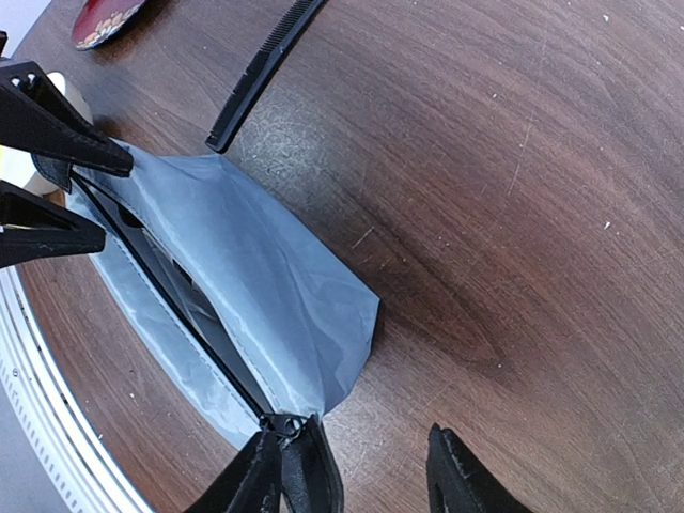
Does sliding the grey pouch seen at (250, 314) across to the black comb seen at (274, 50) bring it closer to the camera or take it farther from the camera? Farther
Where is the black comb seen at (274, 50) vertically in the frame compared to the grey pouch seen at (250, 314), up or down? Up
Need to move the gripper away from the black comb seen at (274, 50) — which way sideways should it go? Right
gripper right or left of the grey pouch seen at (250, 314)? Right
